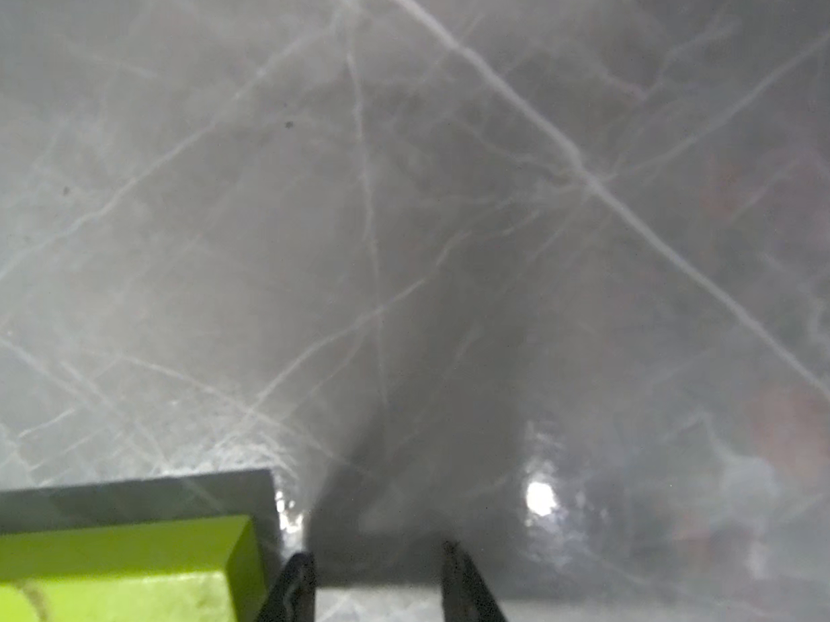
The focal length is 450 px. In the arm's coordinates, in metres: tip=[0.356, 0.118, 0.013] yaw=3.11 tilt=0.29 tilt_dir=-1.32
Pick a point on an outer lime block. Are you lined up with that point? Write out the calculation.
Outer lime block: pixel (104, 618)
Going straight down, the gripper lands at: (360, 574)
Error right in the image: about -0.048 m
Error up in the image: about -0.002 m
Image right, in the arm's axes = (cos(yaw), sin(yaw)) = (cos(3.11), sin(3.11)) = (-1.000, 0.032)
Image up, in the arm's axes = (-sin(yaw), cos(yaw)) = (-0.032, -1.000)
Move = error right * image right + error up * image up = -0.048 * (-1.000, 0.032) + (-0.002) * (-0.032, -1.000) = (0.048, 0.000) m
Target = tip + move = (0.356, 0.118) + (0.048, 0.000) = (0.404, 0.118) m
Distance to move = sqrt(0.048^2 + 0.000^2) = 0.048 m
Lined up (within 0.02 m)? 0.048 >= 0.02, so no
